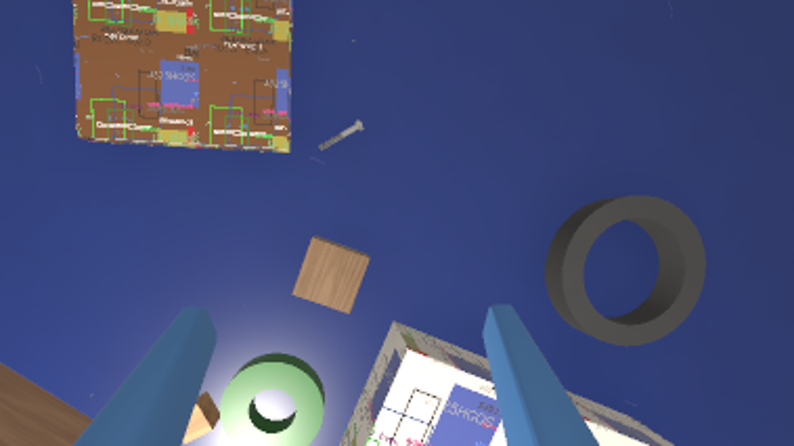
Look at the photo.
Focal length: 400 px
Would you say the cube near <202, 417> is less than 10 cm from the gripper's fingertips?
1) No
2) Yes
1
Advance the TCP 10 cm along its approach direction: would it remain short of the bolt?
1) Yes
2) No
1
Within 2 cm, is the end effector aimed at the bolt?
1) No
2) Yes
1
How far is the roll of tape near <671, 269> in front of your fingers, counting only the gripper's forward direction?
1) 14.9 cm
2) 46.3 cm
3) 81.7 cm
4) 26.3 cm
1
How far off is the roll of tape near <267, 430> from the hand's fingertips?
1) 9.4 cm
2) 20.7 cm
2
would 20 cm of forward travel leave the gripper short of the block near <332, 275>
1) Yes
2) No
2
How much reach is still needed along the approach axis to get level with the book?
1) 21.8 cm
2) 13.9 cm
1
